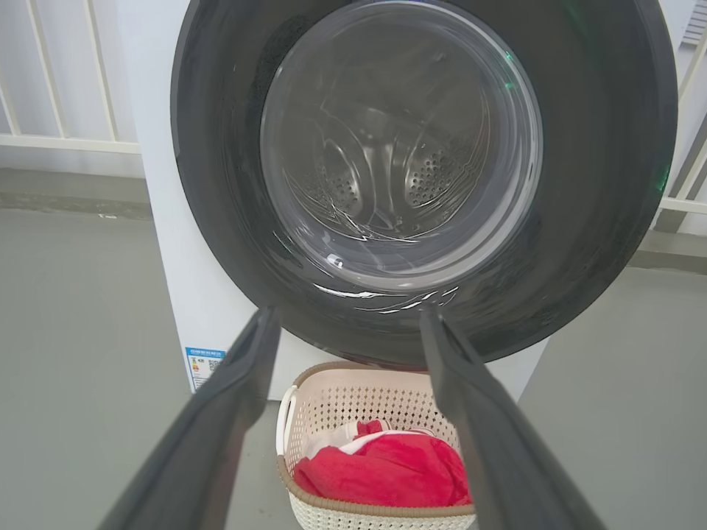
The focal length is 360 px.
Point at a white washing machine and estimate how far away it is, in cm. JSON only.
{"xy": [406, 149], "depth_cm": 47.6}
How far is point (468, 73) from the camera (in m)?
0.416
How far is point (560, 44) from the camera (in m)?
0.347
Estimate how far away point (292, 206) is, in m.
0.503
